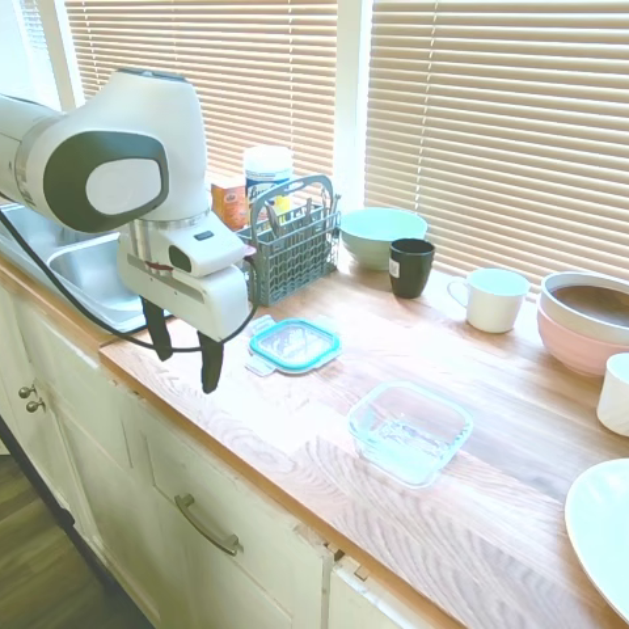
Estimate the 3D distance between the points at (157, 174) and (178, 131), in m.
0.050
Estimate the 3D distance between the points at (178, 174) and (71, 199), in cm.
10.9
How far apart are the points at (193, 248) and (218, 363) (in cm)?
16.5
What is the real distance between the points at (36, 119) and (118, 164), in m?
0.089
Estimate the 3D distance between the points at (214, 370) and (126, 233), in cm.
18.8
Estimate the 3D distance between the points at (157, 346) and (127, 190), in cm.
27.1
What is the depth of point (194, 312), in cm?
55.6
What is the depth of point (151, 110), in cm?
44.8
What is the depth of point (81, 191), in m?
0.409
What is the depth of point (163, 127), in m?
0.458
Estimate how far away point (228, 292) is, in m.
0.520
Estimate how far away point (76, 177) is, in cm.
40.4
